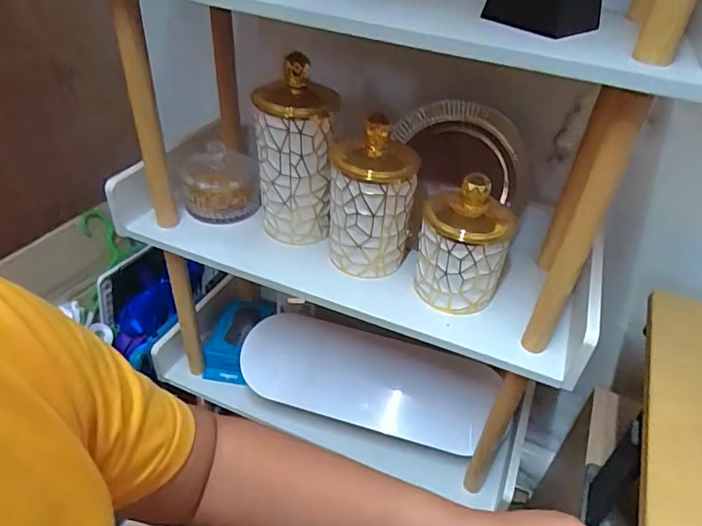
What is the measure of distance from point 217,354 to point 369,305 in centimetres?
40.3

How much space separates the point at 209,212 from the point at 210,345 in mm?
290

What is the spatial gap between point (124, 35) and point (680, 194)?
747 mm

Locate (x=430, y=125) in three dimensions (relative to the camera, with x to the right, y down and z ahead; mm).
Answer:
(117, -200, 727)

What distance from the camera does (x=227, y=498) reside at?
0.38 m

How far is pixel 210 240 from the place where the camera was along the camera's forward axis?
2.292 ft

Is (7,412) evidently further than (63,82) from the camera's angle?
No

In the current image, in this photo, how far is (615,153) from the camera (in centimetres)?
41.1

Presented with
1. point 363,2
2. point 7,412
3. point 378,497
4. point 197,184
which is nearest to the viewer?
point 7,412

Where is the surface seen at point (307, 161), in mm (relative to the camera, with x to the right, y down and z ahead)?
(-52, -123, 617)

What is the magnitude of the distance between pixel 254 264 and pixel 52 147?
0.70 metres

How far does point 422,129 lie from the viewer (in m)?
0.74

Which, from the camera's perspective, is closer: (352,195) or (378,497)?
(378,497)

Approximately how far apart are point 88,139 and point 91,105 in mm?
75

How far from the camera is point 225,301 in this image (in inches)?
38.62

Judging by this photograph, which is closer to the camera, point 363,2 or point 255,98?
point 363,2

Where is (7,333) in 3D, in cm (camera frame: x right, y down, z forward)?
(-15.0, 3.1, 23.1)

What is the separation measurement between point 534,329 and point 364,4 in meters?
0.41

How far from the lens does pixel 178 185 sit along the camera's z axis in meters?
0.72

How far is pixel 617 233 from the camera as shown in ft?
2.49

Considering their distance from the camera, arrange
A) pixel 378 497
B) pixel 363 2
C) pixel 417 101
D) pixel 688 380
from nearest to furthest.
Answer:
pixel 378 497, pixel 688 380, pixel 363 2, pixel 417 101

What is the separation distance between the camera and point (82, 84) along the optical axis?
1.11 meters

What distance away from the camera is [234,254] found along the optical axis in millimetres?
670
